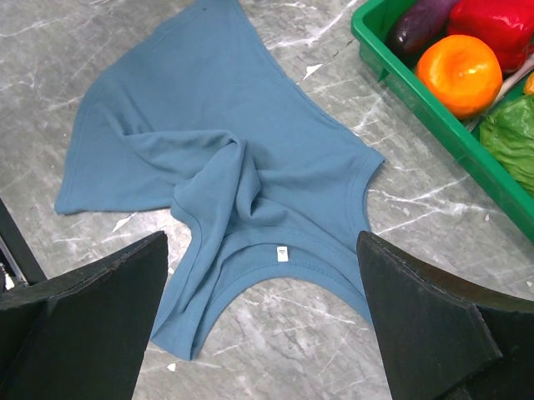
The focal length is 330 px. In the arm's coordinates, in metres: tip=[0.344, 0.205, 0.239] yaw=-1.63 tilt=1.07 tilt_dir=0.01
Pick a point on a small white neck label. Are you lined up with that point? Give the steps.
Small white neck label: at (282, 253)
Where the gripper would land, going straight down: (293, 251)
Offset right in the image ≈ -0.013 m
Offset up in the image ≈ -0.003 m
Image right, in the arm's axes = (cos(yaw), sin(yaw)) = (cos(-1.63), sin(-1.63)) = (-0.059, -0.998)
Image up, in the arm's axes = (-sin(yaw), cos(yaw)) = (0.998, -0.059)
Move = offset right * image right + offset up * image up = -0.013 * (-0.059, -0.998) + (-0.003) * (0.998, -0.059) = (-0.002, 0.013) m
New position = tip + move = (0.344, 0.205) + (-0.002, 0.013) = (0.342, 0.218) m
Distance to move = sqrt((-0.002)^2 + 0.013^2) = 0.013 m
Lined up (within 0.02 m)? 0.013 < 0.02, so yes
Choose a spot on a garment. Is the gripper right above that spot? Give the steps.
Garment: at (177, 137)
Where the gripper would land, going straight down: (293, 251)
Offset right in the image ≈ -0.130 m
Offset up in the image ≈ 0.126 m
Image right, in the arm's axes = (cos(yaw), sin(yaw)) = (cos(-1.63), sin(-1.63)) = (-0.059, -0.998)
Image up, in the arm's axes = (-sin(yaw), cos(yaw)) = (0.998, -0.059)
Move = offset right * image right + offset up * image up = -0.130 * (-0.059, -0.998) + 0.126 * (0.998, -0.059) = (0.133, 0.122) m
New position = tip + move = (0.344, 0.205) + (0.133, 0.122) = (0.477, 0.327) m
Distance to move = sqrt(0.133^2 + 0.122^2) = 0.180 m
Lined up (within 0.02 m)? 0.180 >= 0.02, so no
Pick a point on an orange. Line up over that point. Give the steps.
Orange: at (459, 68)
Where the gripper would land, going straight down: (293, 251)
Offset right in the image ≈ 0.171 m
Offset up in the image ≈ 0.179 m
Image right, in the arm's axes = (cos(yaw), sin(yaw)) = (cos(-1.63), sin(-1.63)) = (-0.059, -0.998)
Image up, in the arm's axes = (-sin(yaw), cos(yaw)) = (0.998, -0.059)
Move = offset right * image right + offset up * image up = 0.171 * (-0.059, -0.998) + 0.179 * (0.998, -0.059) = (0.169, -0.181) m
New position = tip + move = (0.344, 0.205) + (0.169, -0.181) = (0.513, 0.024) m
Distance to move = sqrt(0.169^2 + (-0.181)^2) = 0.248 m
Already lined up (within 0.02 m)? 0.248 >= 0.02, so no
